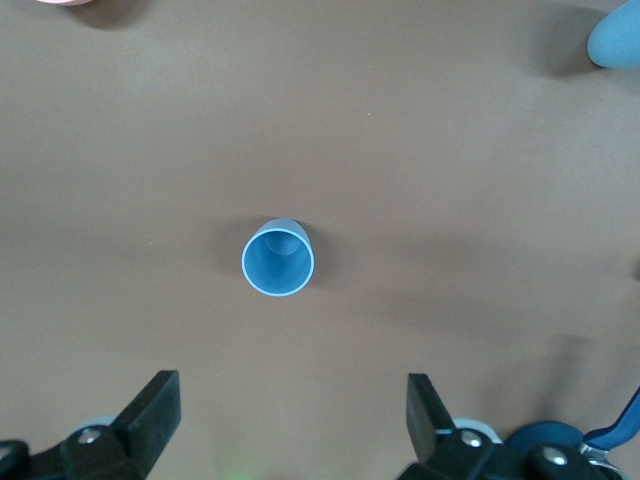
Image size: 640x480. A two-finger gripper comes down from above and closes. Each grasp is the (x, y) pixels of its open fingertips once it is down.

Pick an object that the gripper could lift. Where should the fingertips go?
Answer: [[243, 244], [317, 267]]

